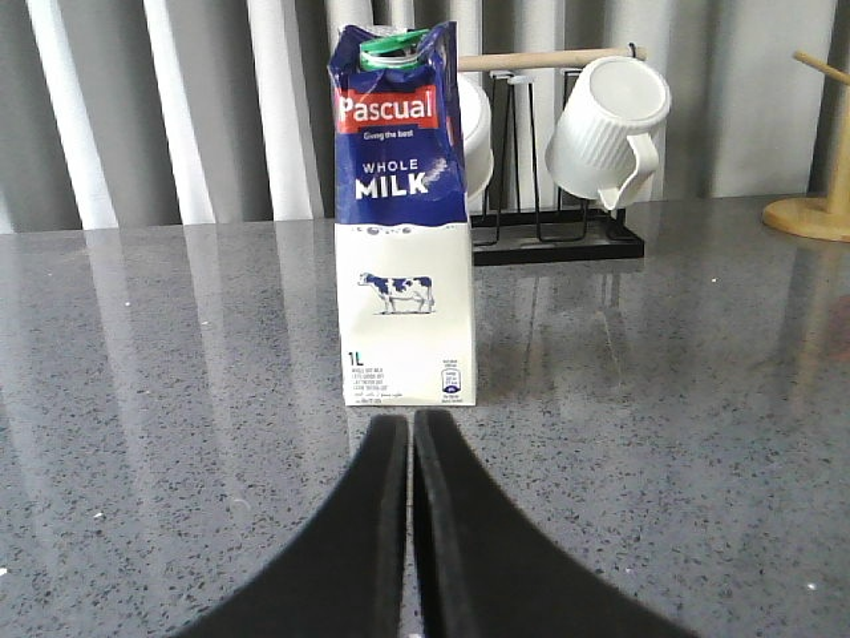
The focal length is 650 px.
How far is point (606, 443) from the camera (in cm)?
32.5
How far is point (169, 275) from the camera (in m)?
0.600
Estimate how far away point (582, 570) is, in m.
0.067
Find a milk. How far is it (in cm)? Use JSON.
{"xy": [401, 219], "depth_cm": 31.8}
